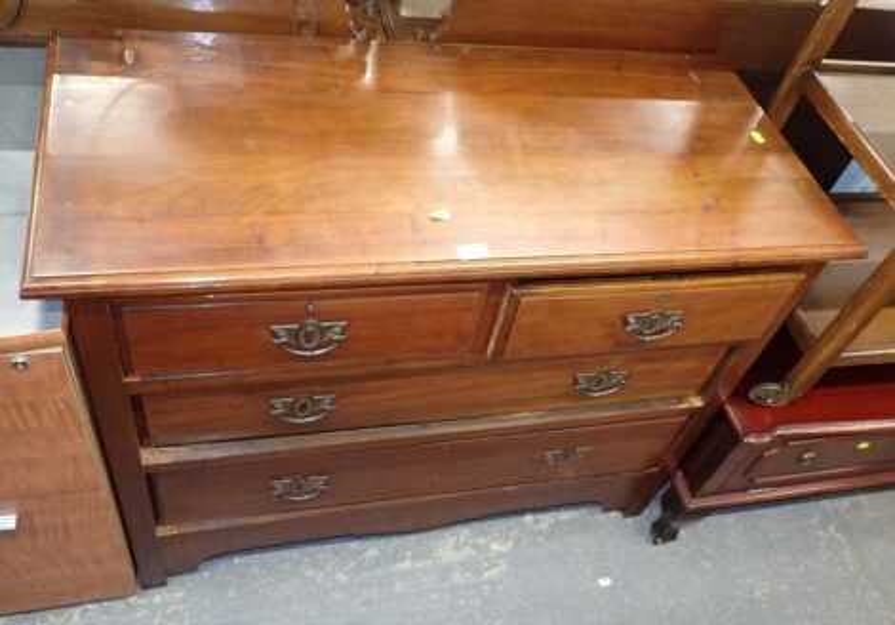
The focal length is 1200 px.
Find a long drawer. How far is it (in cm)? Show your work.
Location: (427, 399)
Opposite edges: (147, 422), (718, 359)
Span in pixels = sqrt((718 - 147)**2 + (422 - 359)**2) = 574 px
True span ~ 89.4 cm
Depth = focal length * true span / span in pixels = 1200 * 89.4 / 574 = 186.9 cm
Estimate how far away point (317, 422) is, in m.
1.853
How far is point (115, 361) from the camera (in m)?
1.615
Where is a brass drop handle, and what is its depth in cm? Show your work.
Location: (309, 336)
Opposite edges: (273, 338), (347, 334)
Span in pixels = sqrt((347 - 273)**2 + (338 - 334)**2) = 74 px
True span ~ 10.2 cm
Depth = focal length * true span / span in pixels = 1200 * 10.2 / 74 = 165.4 cm
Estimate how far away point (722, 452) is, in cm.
213.2
